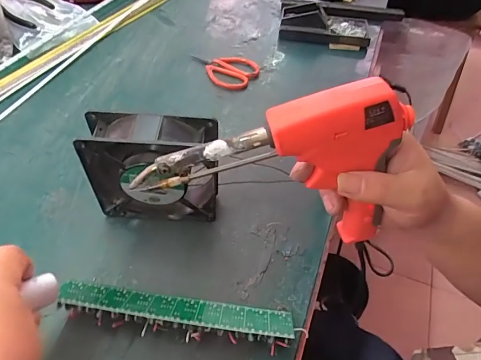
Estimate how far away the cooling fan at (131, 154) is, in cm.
36.3
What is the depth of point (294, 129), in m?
0.262
